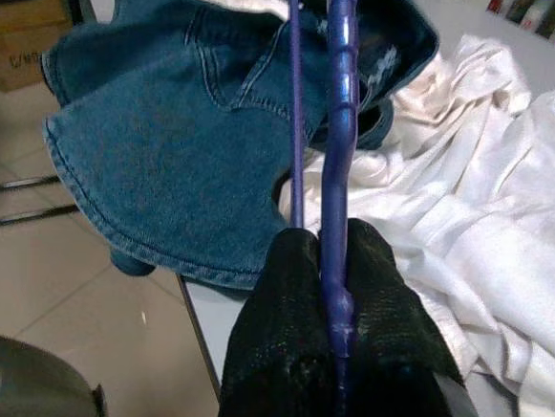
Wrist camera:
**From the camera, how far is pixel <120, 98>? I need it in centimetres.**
approximately 26cm

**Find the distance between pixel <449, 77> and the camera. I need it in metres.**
approximately 0.40m

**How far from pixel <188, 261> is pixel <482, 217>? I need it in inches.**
approximately 6in

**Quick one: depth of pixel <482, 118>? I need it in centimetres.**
approximately 36cm

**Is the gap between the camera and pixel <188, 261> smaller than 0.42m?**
yes

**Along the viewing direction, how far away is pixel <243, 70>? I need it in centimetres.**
approximately 28cm

